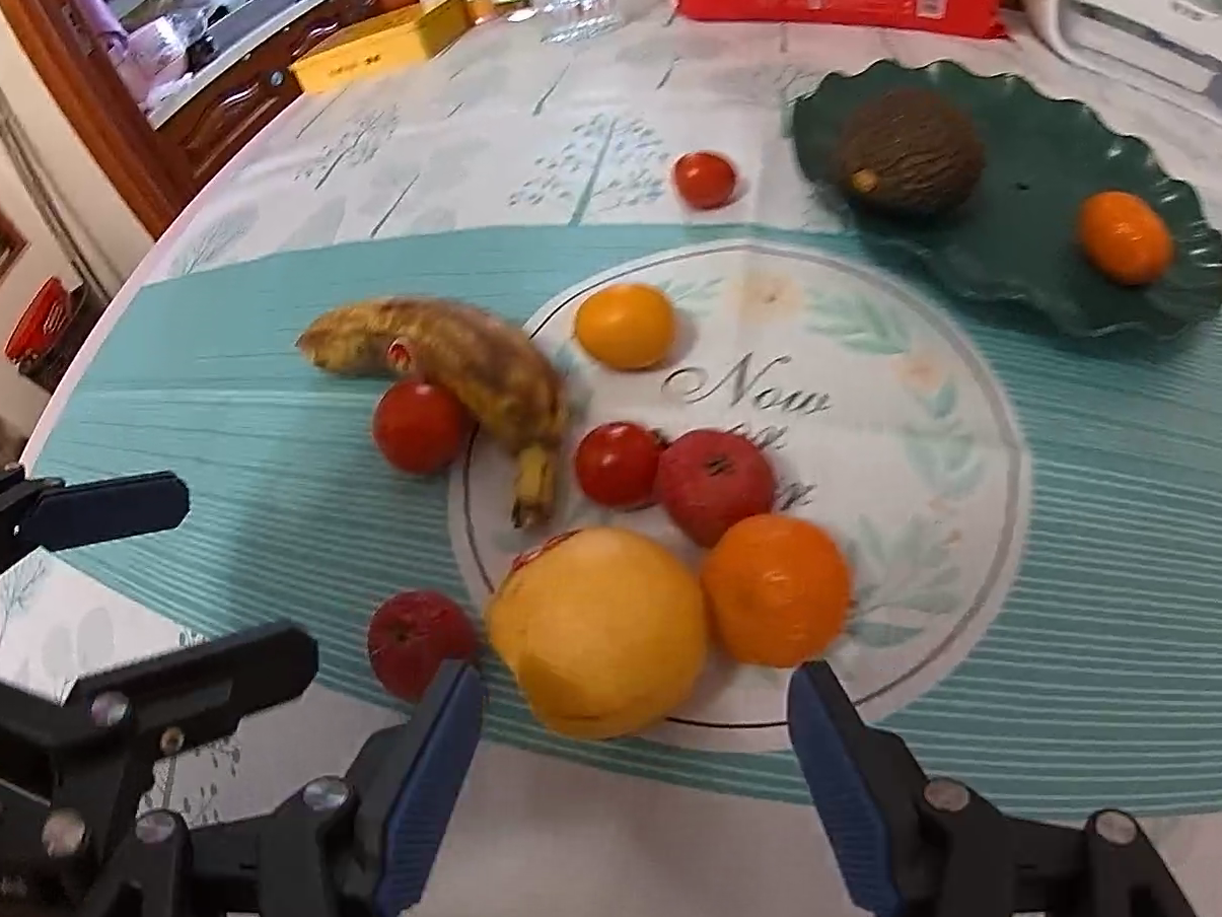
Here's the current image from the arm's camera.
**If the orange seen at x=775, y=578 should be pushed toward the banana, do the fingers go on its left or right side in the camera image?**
right

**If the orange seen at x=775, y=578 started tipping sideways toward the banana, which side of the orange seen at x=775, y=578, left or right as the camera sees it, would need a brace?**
left

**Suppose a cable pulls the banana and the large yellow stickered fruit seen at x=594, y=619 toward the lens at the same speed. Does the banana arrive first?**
no

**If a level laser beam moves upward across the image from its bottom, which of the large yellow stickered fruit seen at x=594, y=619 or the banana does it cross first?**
the large yellow stickered fruit

